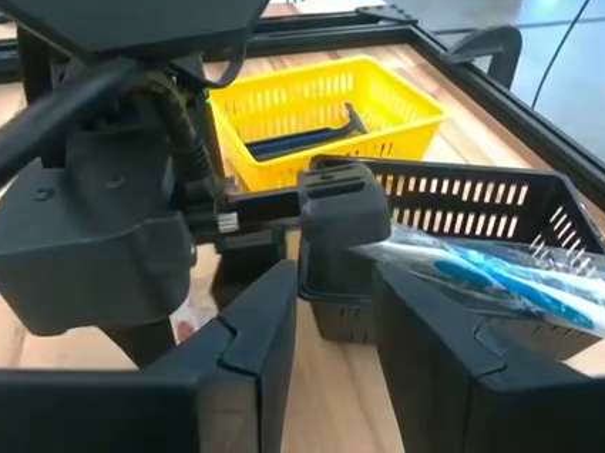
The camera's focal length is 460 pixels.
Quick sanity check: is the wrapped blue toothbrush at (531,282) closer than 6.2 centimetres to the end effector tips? No
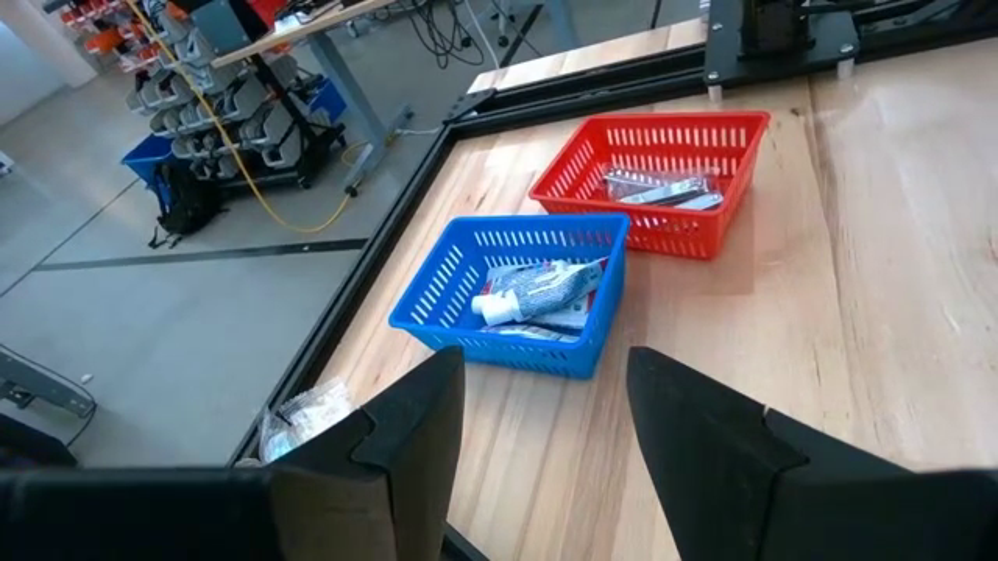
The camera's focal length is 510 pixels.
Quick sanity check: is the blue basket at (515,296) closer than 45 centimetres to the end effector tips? Yes
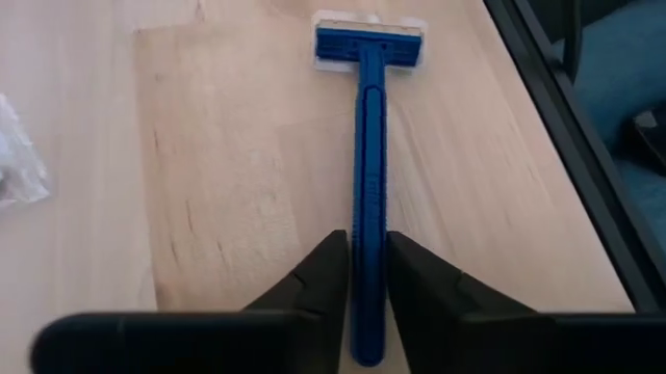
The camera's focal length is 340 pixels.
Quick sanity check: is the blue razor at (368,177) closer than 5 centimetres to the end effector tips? Yes
